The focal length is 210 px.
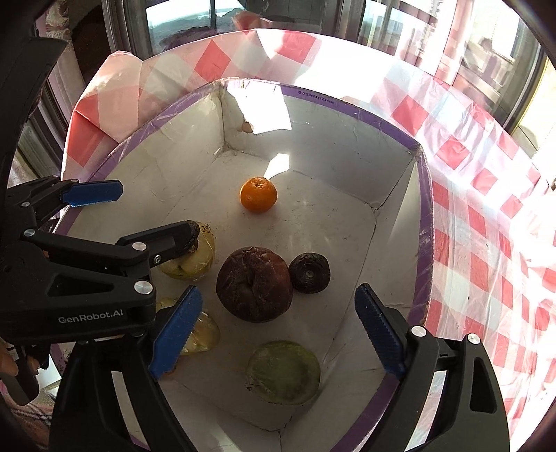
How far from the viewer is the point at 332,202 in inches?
10.43

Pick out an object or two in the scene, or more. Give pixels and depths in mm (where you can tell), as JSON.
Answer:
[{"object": "green wrapped fruit", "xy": [283, 372], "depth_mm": 142}, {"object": "red-and-white checked plastic cloth", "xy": [487, 216]}, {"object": "small dark round fruit", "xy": [309, 273], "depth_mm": 199}]

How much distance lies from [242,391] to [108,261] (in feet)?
0.566

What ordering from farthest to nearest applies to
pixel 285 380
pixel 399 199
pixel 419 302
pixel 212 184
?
1. pixel 212 184
2. pixel 399 199
3. pixel 285 380
4. pixel 419 302

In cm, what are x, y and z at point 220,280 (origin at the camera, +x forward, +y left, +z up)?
(16.8, 4.8, -4.0)

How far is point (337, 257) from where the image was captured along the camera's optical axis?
231 millimetres

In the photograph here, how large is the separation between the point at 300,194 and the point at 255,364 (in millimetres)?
200

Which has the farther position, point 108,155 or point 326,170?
point 326,170

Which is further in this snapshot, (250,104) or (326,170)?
(326,170)

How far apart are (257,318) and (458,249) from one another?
0.311 metres

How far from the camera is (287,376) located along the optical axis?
140 mm

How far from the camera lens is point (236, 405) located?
153 millimetres

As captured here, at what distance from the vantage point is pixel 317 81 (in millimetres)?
287

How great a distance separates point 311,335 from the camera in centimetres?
19.1

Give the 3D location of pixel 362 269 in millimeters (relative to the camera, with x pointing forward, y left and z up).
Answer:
(224, -93, -43)

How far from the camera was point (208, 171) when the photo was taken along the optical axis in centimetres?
28.1

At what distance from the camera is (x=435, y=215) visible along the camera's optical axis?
273 mm

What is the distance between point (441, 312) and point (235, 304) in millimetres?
248
